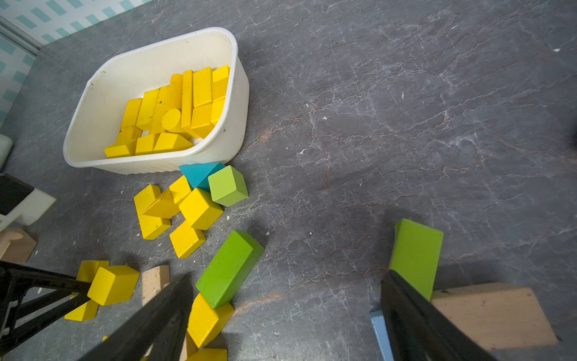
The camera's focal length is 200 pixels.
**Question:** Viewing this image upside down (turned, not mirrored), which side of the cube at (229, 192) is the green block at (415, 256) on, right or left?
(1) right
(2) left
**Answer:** (2)

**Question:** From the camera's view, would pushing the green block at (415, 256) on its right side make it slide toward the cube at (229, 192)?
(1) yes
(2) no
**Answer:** (1)

